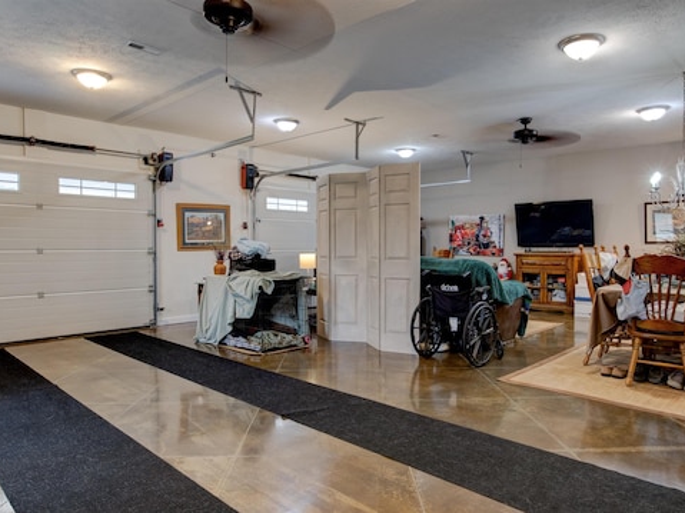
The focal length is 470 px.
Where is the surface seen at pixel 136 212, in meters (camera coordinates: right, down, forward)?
(-2.98, -0.64, 6.87)

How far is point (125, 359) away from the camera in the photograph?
198 inches

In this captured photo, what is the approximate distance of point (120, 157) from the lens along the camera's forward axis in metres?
6.78

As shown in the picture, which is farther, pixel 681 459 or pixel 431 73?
pixel 431 73

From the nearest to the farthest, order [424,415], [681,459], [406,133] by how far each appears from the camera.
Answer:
[681,459]
[424,415]
[406,133]

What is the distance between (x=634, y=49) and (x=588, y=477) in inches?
138

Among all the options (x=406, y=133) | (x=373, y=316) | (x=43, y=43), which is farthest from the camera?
(x=406, y=133)

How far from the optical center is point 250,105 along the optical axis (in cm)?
570

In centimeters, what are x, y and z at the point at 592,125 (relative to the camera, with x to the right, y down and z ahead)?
(352, -185, 652)

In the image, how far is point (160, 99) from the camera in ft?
18.1

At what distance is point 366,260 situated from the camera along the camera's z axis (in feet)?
18.8

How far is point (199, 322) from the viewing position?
19.4 ft

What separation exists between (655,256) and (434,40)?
8.11 ft

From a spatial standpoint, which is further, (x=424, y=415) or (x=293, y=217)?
(x=293, y=217)

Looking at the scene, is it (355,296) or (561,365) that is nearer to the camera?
(561,365)

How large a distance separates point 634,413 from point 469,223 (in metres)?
6.94

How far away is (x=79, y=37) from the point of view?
387 centimetres

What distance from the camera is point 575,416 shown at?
10.8ft

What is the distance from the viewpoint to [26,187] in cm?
593

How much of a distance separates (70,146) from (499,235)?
7.63 m

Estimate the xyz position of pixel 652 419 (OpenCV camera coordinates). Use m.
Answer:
(2.17, 1.14, 3.23)

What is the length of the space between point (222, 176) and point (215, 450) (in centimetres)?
577

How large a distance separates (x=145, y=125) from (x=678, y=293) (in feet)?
21.7
